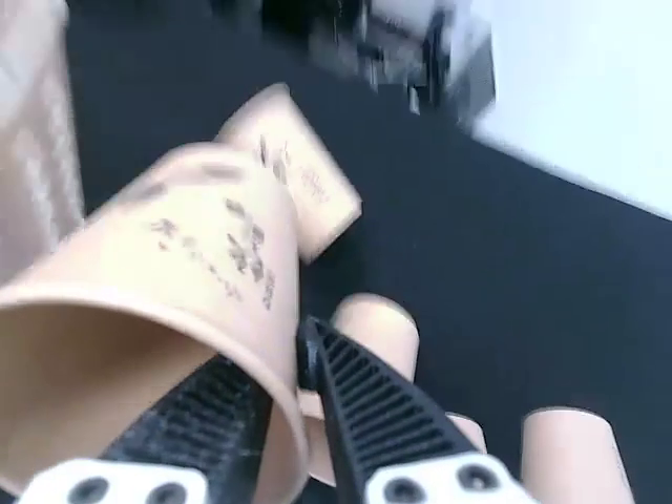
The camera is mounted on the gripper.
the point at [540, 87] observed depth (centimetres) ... 90.4
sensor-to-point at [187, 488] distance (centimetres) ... 7.1
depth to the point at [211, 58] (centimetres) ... 36.2
